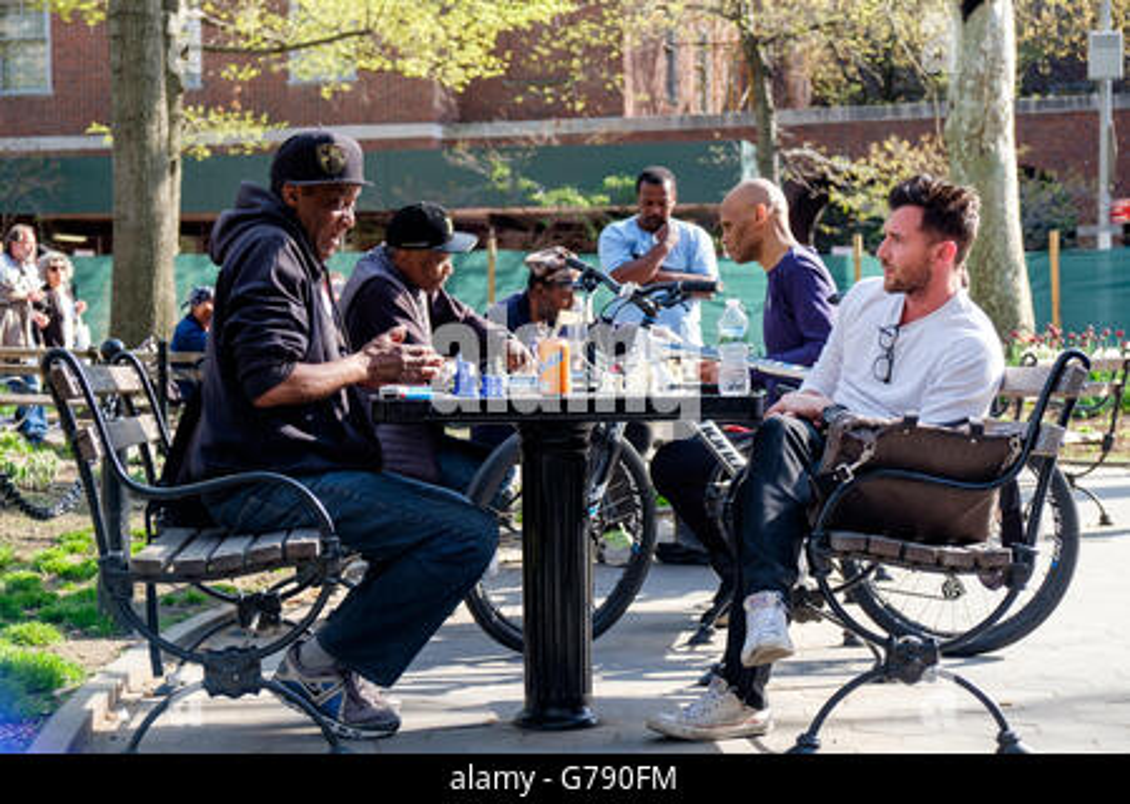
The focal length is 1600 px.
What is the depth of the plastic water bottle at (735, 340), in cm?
516.8
